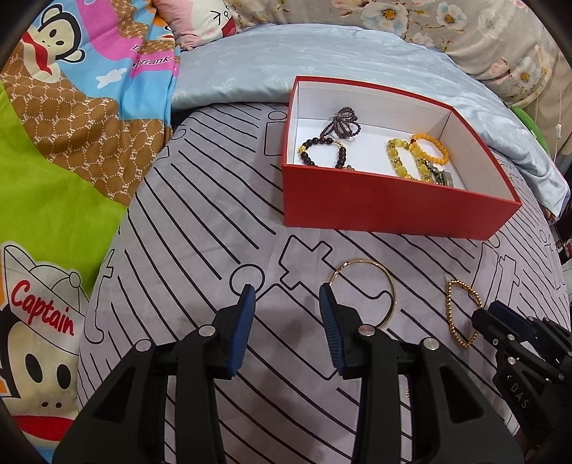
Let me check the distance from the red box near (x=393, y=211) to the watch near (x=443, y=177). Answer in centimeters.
About 11.4cm.
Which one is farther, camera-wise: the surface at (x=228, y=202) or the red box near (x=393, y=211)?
Probably the surface at (x=228, y=202).
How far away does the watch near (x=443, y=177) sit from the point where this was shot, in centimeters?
Roughly 19.2cm from the viewpoint.
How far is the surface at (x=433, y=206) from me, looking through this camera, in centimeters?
Looks like 13.6cm.
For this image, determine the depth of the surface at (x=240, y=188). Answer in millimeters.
Close to 202mm.
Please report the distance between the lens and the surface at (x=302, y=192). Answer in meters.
0.143m or so.
